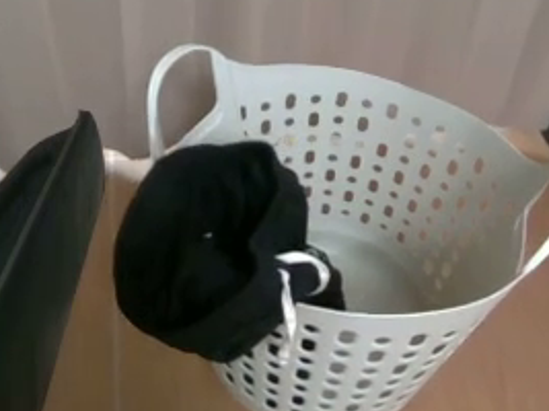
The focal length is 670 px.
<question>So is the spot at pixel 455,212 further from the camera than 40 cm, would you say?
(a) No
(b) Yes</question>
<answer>(b) Yes</answer>
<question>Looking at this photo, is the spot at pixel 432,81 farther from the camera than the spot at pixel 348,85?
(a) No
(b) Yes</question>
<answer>(b) Yes</answer>
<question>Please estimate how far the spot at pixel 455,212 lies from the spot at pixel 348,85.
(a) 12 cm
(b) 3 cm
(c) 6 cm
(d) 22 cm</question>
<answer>(d) 22 cm</answer>
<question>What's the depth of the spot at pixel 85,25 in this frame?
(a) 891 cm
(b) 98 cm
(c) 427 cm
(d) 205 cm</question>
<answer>(b) 98 cm</answer>
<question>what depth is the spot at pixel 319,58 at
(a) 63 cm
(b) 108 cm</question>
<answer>(b) 108 cm</answer>
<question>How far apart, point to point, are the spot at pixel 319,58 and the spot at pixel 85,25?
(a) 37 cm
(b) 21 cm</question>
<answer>(a) 37 cm</answer>
